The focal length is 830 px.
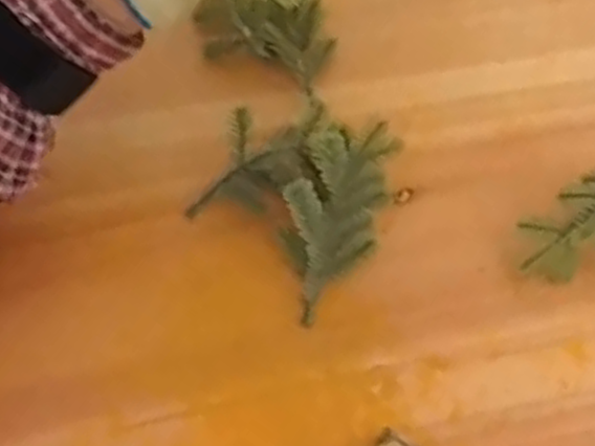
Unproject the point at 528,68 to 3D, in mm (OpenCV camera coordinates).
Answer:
(118, -79, 422)

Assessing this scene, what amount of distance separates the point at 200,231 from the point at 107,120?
0.268 feet

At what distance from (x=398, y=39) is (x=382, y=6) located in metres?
0.022

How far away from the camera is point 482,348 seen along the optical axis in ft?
1.114

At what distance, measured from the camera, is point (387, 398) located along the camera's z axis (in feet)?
1.085

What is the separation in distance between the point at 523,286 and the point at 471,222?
0.123ft

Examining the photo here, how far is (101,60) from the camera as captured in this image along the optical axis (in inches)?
12.12

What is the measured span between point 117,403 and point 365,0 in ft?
0.793

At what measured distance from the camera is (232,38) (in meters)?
0.412

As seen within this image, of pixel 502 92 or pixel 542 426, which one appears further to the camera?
pixel 502 92

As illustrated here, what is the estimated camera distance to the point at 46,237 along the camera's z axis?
368mm

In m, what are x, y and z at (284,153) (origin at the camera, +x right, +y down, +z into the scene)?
(-0.006, -0.031, 0.369)

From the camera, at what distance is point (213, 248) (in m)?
0.370

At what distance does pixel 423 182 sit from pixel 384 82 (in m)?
0.062

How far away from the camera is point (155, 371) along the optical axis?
336 mm

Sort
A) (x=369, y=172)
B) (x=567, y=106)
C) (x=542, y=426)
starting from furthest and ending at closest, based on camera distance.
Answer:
1. (x=567, y=106)
2. (x=369, y=172)
3. (x=542, y=426)

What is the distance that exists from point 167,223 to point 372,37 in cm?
14.6

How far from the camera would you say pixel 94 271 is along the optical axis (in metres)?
0.358

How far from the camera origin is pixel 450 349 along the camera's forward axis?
0.339 meters

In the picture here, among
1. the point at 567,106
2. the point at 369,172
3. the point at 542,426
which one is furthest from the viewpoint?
the point at 567,106

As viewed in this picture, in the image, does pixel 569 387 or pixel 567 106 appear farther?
pixel 567 106

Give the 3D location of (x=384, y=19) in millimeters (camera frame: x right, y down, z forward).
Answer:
(46, -107, 434)

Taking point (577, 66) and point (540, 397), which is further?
point (577, 66)
